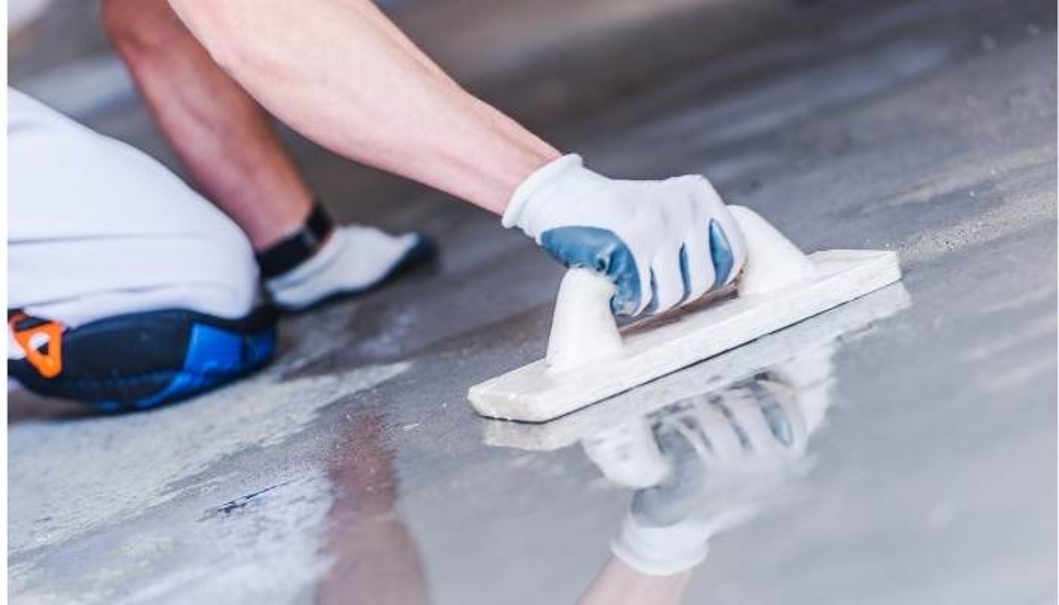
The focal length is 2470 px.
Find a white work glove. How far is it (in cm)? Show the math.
Position in the image: (631, 233)
Edge pixels: (513, 197), (740, 263)
Span in the image = √((740 − 513)² + (263 − 197)²) = 236 px
Physical span ≈ 14.1 cm
Distance = focal length × physical span / span in the image = 2470 × 14.1 / 236 = 147.6 cm
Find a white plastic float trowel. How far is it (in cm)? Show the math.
Position in the image: (677, 330)
Edge pixels: (468, 397), (888, 251)
Span in the image = √((888 − 468)² + (397 − 251)²) = 445 px
Physical span ≈ 26.5 cm
Distance = focal length × physical span / span in the image = 2470 × 26.5 / 445 = 147.1 cm
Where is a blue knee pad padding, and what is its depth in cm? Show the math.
Position in the image: (153, 357)
Edge pixels: (8, 372), (274, 339)
Span in the image = √((274 − 8)² + (372 − 339)²) = 268 px
Physical span ≈ 19.9 cm
Distance = focal length × physical span / span in the image = 2470 × 19.9 / 268 = 183.4 cm
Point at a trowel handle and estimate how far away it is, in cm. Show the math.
Position in the image: (596, 291)
Edge pixels: (548, 339), (793, 245)
Span in the image = √((793 − 548)² + (339 − 245)²) = 262 px
Physical span ≈ 15.6 cm
Distance = focal length × physical span / span in the image = 2470 × 15.6 / 262 = 147.1 cm
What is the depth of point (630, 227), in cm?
146.0
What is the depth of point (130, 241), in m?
1.89
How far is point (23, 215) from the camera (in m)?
1.85
